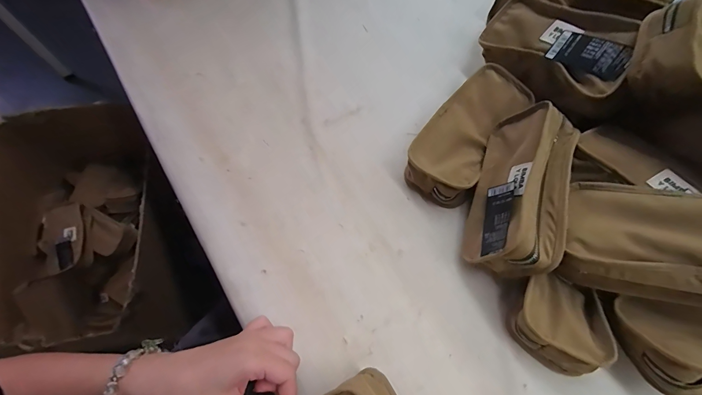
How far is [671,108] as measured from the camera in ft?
1.10

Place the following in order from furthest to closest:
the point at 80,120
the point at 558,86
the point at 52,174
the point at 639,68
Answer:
the point at 52,174 → the point at 80,120 → the point at 558,86 → the point at 639,68

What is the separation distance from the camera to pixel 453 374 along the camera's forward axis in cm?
33.0

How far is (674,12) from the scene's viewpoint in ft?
0.99

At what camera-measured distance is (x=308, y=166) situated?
44.2 centimetres

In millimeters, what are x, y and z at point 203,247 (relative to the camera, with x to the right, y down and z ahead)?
(-179, 60, 398)

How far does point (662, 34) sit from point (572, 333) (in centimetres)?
29.2

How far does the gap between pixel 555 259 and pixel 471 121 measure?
192 millimetres

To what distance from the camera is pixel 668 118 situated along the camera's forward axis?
1.116 ft

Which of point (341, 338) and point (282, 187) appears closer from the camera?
point (341, 338)

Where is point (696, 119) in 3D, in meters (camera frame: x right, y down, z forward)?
(0.338, -0.076, 0.320)

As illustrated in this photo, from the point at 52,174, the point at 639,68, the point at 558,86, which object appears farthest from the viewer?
the point at 52,174

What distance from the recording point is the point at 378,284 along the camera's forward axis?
1.208 ft

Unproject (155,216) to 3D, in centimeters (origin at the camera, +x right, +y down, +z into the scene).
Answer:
(-46.6, 4.5, 77.9)

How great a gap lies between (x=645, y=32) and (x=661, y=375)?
0.32 m

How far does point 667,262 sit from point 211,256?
452 mm

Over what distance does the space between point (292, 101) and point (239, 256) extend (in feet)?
0.76

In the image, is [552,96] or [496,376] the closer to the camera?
[496,376]

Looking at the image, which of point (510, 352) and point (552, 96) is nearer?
point (510, 352)

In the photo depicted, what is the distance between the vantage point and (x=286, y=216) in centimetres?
41.6

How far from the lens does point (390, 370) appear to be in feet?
1.09

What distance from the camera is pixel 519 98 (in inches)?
16.87

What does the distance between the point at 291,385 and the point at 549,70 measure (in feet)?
1.44
